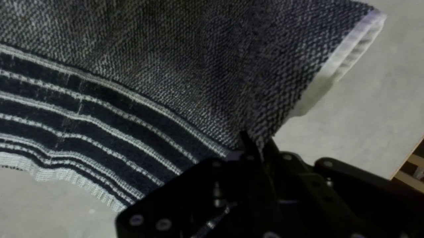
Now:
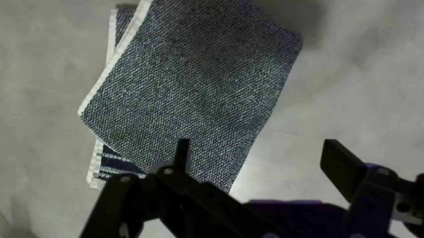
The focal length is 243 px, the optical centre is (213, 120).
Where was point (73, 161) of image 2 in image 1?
out of view
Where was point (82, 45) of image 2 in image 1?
out of view
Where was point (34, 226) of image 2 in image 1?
out of view
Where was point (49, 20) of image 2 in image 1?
out of view
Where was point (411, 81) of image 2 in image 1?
out of view
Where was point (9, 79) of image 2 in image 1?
out of view
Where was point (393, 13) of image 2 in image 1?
out of view
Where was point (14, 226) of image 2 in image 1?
out of view
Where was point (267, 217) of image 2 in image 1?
on the gripper
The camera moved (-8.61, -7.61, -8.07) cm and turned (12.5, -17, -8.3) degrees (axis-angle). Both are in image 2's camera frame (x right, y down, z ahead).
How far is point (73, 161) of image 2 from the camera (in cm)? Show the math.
Match in image 1: out of view, so can't triangulate
Depth ≈ 35.0 cm
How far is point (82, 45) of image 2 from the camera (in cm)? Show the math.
Match in image 1: out of view, so can't triangulate
Depth ≈ 31.8 cm
